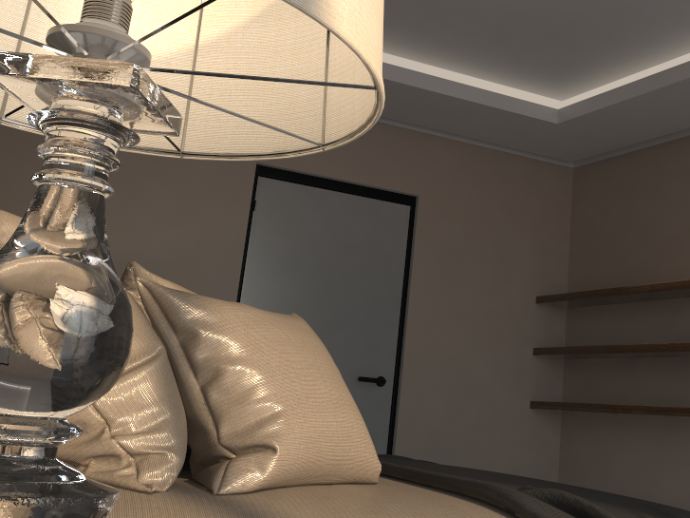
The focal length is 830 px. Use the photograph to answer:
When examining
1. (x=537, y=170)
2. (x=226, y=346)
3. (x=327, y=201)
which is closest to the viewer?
(x=226, y=346)

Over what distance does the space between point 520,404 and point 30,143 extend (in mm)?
3103

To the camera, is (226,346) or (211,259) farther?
(211,259)

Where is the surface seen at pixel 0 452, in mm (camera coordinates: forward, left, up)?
(623, 235, -133)

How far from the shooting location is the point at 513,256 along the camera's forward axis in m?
5.23

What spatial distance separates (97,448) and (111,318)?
91 cm

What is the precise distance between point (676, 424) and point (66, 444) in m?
3.71

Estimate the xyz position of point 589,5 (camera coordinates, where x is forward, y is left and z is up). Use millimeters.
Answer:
(3687, -1123, 1167)

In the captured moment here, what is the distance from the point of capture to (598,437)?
4867mm

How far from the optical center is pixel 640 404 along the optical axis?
182 inches

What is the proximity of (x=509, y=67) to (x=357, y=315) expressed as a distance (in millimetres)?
1661

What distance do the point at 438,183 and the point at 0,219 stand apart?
3872mm

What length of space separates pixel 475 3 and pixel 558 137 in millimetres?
1377

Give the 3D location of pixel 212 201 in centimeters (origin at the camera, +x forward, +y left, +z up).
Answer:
(468, 71, 32)

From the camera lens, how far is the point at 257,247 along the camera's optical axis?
4781 millimetres

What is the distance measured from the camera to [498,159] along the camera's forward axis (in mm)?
5292

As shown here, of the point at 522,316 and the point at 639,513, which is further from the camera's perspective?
the point at 522,316

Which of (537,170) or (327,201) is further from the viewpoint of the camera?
(537,170)

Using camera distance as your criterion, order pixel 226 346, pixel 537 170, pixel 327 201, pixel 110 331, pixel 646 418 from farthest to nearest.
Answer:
pixel 537 170
pixel 327 201
pixel 646 418
pixel 226 346
pixel 110 331

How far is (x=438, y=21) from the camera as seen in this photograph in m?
4.06

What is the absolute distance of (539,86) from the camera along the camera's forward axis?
15.3 ft

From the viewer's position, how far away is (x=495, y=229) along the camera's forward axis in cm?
522

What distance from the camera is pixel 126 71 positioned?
0.63 metres
